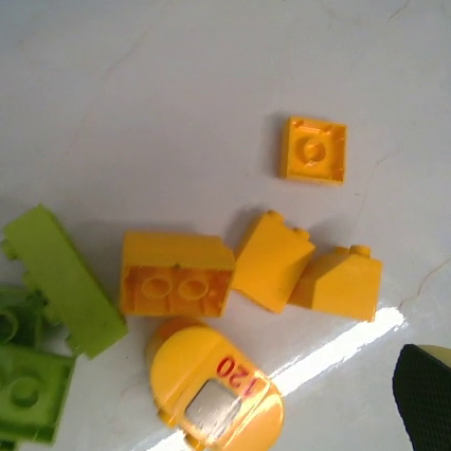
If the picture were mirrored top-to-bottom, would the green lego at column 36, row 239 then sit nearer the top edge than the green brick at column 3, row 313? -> no
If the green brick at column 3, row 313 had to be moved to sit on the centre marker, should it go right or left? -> right
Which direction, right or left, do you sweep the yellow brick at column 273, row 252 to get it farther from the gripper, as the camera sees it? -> right
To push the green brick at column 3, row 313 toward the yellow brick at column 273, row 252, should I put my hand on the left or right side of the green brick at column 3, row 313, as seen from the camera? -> left
